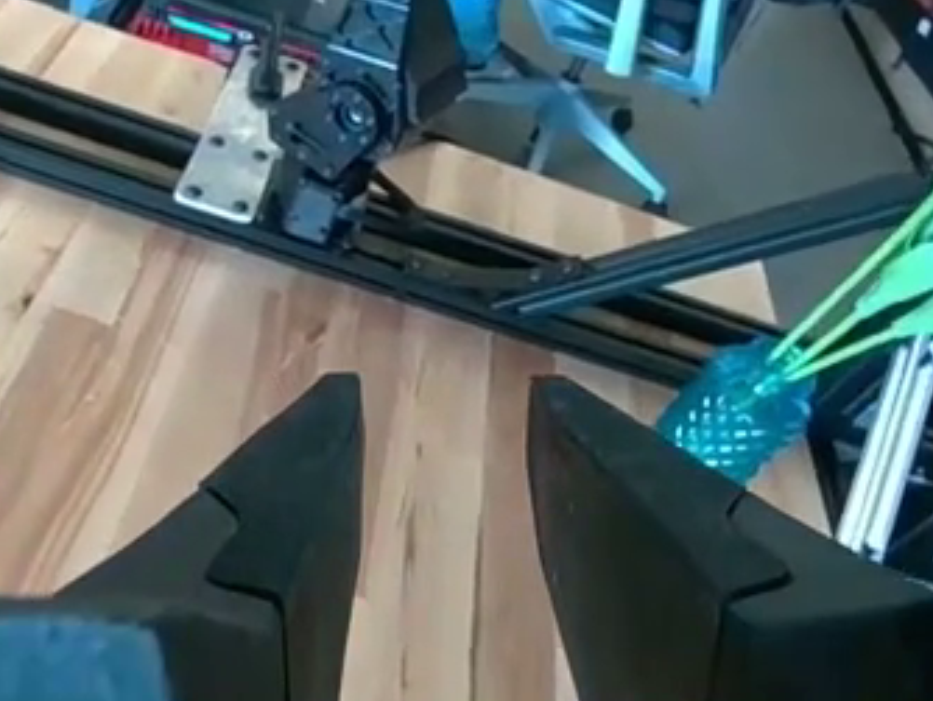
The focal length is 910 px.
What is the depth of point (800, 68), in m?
3.289
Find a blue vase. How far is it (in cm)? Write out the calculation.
Pixel: (736, 420)
Edge pixels: (701, 373), (784, 448)
Apparent span = √((784 − 701)² + (448 − 373)²) = 112 px
True span ≈ 5.3 cm
Depth = focal length × true span ÷ apparent span = 910 × 5.3 ÷ 112 = 43.1 cm
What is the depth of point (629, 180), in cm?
233.1
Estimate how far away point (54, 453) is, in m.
0.438
